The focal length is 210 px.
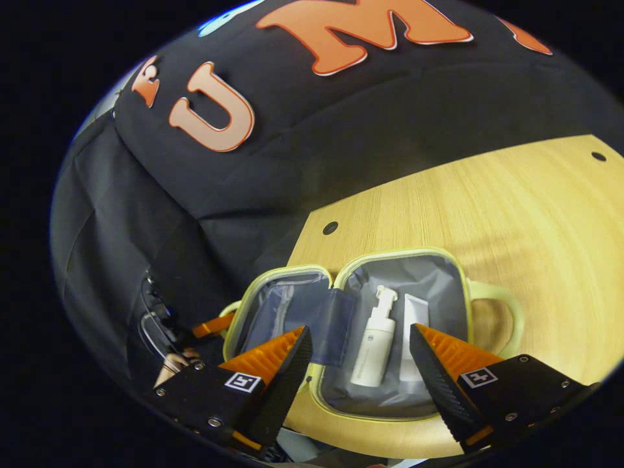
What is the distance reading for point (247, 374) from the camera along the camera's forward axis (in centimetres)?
7.8

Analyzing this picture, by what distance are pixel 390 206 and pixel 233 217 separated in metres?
0.489

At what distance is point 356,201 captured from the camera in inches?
24.24

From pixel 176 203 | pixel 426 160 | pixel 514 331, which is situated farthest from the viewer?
pixel 176 203

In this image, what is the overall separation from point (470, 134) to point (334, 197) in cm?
44.4

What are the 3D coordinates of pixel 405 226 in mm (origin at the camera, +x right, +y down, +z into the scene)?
(208, -20, 433)

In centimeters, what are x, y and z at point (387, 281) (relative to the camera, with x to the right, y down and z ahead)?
(13.7, 10.1, 35.9)

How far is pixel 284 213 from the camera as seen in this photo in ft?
2.249

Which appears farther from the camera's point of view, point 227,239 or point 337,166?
point 227,239

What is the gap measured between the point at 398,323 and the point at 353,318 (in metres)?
0.091

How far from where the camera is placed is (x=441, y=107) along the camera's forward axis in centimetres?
30.4

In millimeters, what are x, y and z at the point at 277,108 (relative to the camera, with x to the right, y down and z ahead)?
(-94, -318, 392)

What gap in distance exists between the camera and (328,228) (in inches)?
24.43

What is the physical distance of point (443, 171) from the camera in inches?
18.06

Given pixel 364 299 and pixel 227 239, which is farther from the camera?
pixel 227 239

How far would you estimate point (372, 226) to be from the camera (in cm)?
50.1

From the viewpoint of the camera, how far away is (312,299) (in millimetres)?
410

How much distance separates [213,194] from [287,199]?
0.235 metres

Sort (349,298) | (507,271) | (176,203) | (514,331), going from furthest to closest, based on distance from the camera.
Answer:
(176,203) > (349,298) > (507,271) > (514,331)

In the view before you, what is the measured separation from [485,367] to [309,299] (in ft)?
1.272

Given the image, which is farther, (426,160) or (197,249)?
(197,249)

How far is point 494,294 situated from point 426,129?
410mm

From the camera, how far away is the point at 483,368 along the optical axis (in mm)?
50
